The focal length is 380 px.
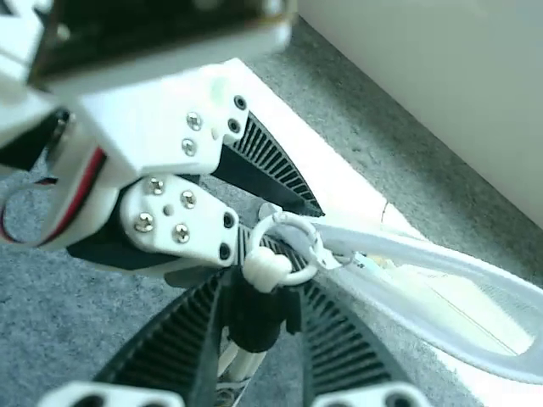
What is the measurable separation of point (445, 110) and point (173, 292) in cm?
40.3

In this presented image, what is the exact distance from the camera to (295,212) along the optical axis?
0.610 ft

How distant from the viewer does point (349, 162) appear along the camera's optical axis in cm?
41.6

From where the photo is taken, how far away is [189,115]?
0.394 ft

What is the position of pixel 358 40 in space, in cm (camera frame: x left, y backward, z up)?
(-10.5, -52.4, 22.4)

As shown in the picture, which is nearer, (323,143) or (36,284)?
(36,284)

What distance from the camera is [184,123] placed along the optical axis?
11.7 centimetres

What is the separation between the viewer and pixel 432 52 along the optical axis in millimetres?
469

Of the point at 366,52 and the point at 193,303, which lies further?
the point at 366,52

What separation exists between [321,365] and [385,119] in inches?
17.66

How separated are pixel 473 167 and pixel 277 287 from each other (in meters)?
0.47

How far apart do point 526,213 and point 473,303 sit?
7.30 inches

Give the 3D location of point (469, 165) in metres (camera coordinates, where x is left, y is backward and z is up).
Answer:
(-0.245, -0.501, 0.050)

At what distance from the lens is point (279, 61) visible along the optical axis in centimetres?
47.4

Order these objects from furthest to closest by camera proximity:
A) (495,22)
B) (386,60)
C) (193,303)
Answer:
(386,60) > (495,22) > (193,303)

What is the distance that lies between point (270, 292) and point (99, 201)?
52 mm

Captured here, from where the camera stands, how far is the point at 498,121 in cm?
45.4

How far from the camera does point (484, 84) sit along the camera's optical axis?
0.45 m

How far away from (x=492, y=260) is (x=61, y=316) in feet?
1.33

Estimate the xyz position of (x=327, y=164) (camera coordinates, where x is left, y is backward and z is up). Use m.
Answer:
(-0.048, -0.402, 0.042)

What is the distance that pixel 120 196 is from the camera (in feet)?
0.34

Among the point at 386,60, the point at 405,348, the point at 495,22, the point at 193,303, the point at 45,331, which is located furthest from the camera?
the point at 386,60
